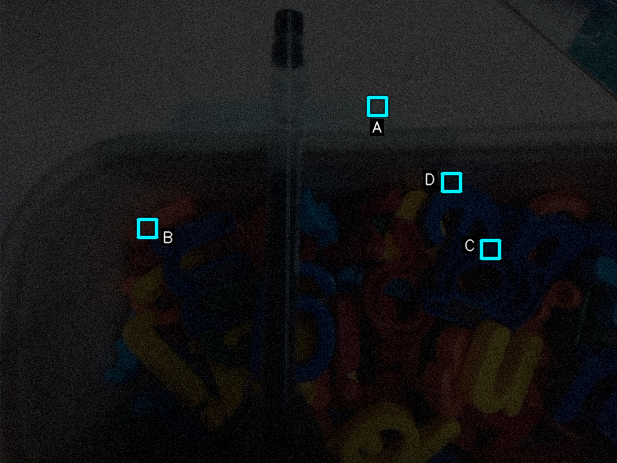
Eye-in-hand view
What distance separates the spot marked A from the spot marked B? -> 8.5 centimeters
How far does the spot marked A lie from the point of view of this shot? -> 15.2 centimeters
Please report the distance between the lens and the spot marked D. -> 12.0 centimeters
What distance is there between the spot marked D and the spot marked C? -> 2.1 centimeters
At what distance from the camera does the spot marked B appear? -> 13.0 centimeters
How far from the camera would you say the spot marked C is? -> 11.1 centimeters
